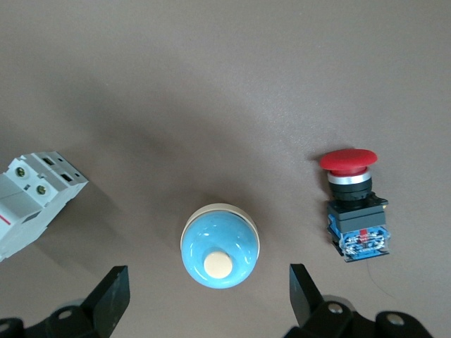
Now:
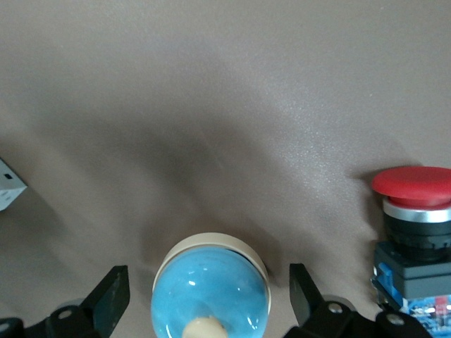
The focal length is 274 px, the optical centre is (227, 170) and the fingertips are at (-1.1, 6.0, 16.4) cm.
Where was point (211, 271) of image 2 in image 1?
[219, 226]
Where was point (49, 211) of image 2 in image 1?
[105, 197]
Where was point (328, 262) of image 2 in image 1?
[297, 217]
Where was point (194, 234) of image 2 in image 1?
[205, 205]
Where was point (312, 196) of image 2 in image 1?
[283, 173]
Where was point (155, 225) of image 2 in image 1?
[178, 201]
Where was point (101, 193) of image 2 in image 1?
[140, 182]
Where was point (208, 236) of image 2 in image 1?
[215, 205]
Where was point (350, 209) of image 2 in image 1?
[309, 181]
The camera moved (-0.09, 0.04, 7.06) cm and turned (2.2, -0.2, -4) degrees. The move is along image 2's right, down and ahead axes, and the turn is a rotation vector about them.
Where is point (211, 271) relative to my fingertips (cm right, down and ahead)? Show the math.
Match in image 1: (219, 226)
Lens distortion: small
With the camera's turn undone = (219, 226) rotated by (-2.2, 0.2, 4) degrees = (216, 236)
Shift in y = 236 - 271 = -35 px
Pixels from centre = 236 - 170 = 66 px
Depth = (focal length * move down - pixels from centre * move ahead) / shift = (274 * 0.04 - 66 * 7.06) / (-35) = (10.96 - 465.96) / (-35) = -455 / (-35) = 13.0 cm
Right of the camera = (x - centre x) * depth / focal length = (211 - 227) * 13.0 / 274 = -0.8 cm
Down from the camera = (y - centre y) * depth / focal length = (271 - 170) * 13.0 / 274 = 4.8 cm
From the fingertips = (right, down, depth) - fingertips = (-0.8, 4.8, 13.0) - (-1.1, 6.0, 16.4) = (0.3, -1.2, -3.4) cm
Between the fingers? maybe
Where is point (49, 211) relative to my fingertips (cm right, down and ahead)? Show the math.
Match in image 1: (105, 197)
Lens distortion: small
With the camera's turn undone = (105, 197) rotated by (-2.2, 0.2, 4) degrees = (104, 199)
Shift in x = 104 - 49 = 55 px
Pixels from centre = 104 - 227 = -123 px
Depth = (focal length * move right - pixels from centre * move ahead) / shift = (274 * (-0.09) - (-123) * 7.06) / 55 = (-24.66 - (-868.38)) / 55 = 843.72 / 55 = 15.3 cm
Right of the camera = (x - centre x) * depth / focal length = (49 - 227) * 15.3 / 274 = -9.9 cm
Down from the camera = (y - centre y) * depth / focal length = (211 - 170) * 15.3 / 274 = 2.3 cm
From the fingertips = (right, down, depth) - fingertips = (-9.9, 2.3, 15.3) - (-1.1, 6.0, 16.4) = (-8.8, -3.7, -1.1) cm
Between the fingers? no
